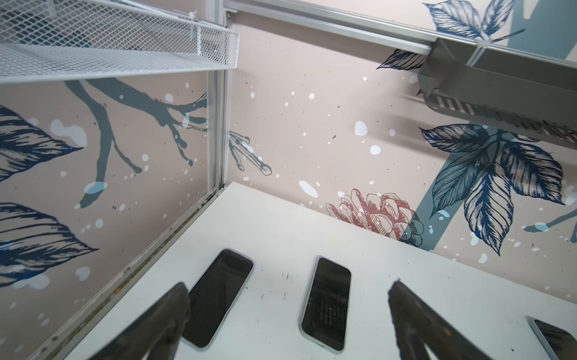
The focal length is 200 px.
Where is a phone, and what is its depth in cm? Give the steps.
Location: (213, 294)
Endpoints: (193, 286), (230, 307)
Size in the image = sqrt((230 - 193)**2 + (307 - 286)**2) = 43 px
Actual size ~ 7.0 cm
Distance = focal length * actual size / size in the image = 200 * 7.0 / 43 = 32.6 cm
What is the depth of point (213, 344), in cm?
29.1
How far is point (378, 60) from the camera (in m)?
0.41
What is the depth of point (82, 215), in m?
0.29
